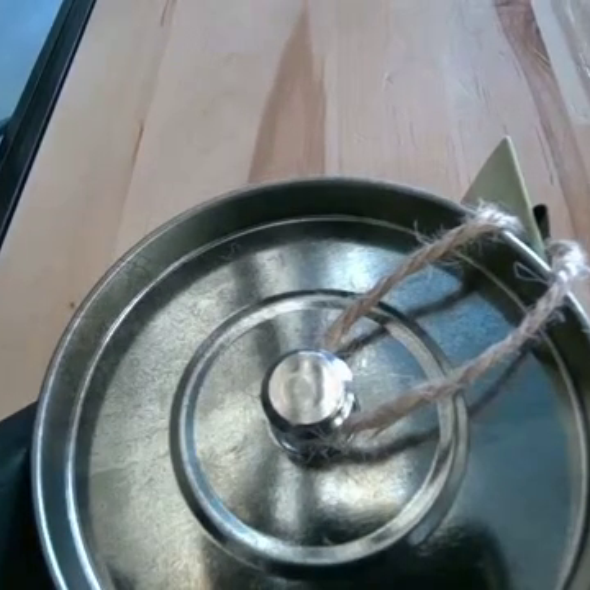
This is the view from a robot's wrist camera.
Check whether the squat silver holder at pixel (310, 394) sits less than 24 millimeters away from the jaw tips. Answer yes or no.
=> No
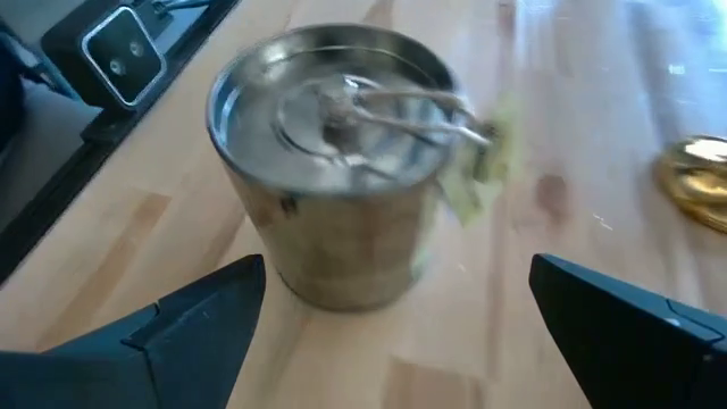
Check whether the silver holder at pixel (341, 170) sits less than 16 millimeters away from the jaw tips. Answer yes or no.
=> No
